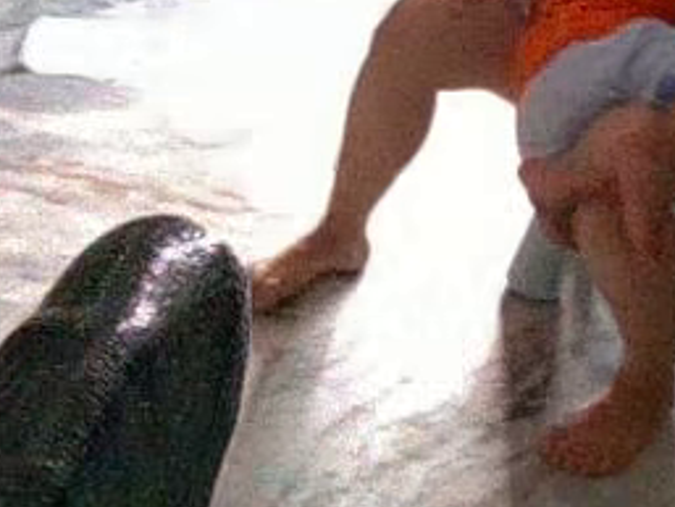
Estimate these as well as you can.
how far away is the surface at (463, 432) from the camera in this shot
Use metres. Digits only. 1.27
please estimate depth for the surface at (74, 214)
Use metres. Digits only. 1.54
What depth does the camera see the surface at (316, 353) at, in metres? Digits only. 1.36
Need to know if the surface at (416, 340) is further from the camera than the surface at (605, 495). yes
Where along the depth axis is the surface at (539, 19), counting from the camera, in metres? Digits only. 1.16
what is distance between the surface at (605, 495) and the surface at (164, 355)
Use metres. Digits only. 1.19
